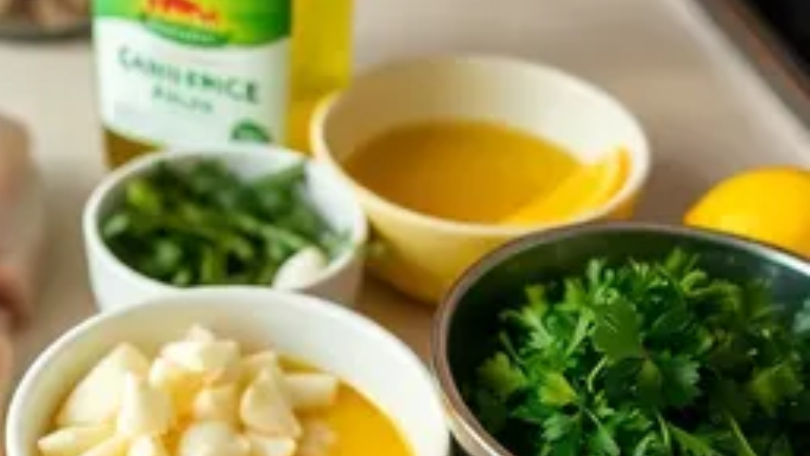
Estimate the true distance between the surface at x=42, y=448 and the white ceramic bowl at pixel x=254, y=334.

~0.089 m

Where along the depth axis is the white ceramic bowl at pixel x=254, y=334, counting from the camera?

~0.794 m

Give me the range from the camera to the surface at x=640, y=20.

~1.031 m

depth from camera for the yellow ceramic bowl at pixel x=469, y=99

~0.908 m

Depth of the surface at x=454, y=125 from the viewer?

~0.910 m

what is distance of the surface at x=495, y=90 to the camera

~0.906 m

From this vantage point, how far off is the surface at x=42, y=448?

~0.745 m

